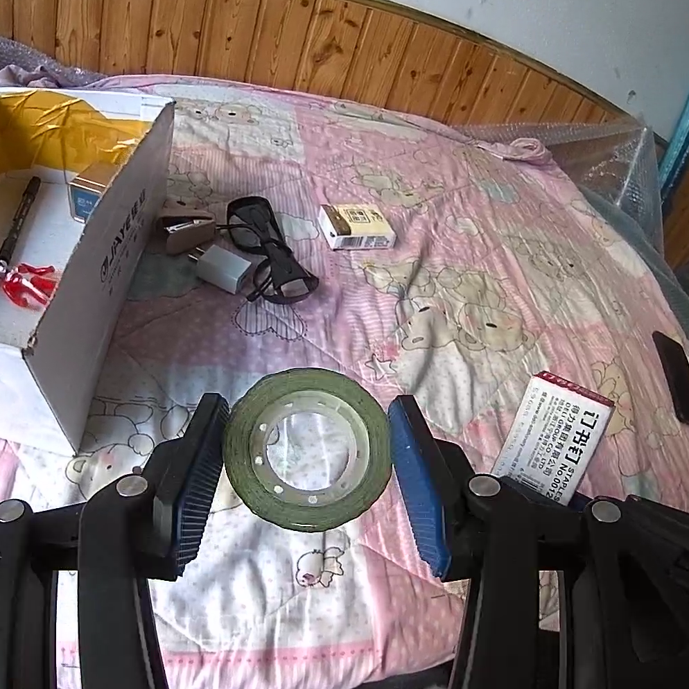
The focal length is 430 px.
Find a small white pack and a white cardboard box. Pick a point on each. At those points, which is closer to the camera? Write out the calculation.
Small white pack: at (357, 230), depth ~ 45.2 cm
White cardboard box: at (100, 268), depth ~ 25.5 cm
Depths: 25.5 < 45.2
Answer: white cardboard box
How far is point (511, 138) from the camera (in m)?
0.82
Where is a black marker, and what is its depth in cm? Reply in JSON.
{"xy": [21, 216], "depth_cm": 36.1}
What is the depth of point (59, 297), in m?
0.19
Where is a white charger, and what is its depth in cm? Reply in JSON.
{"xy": [225, 268], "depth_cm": 37.4}
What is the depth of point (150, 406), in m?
0.28
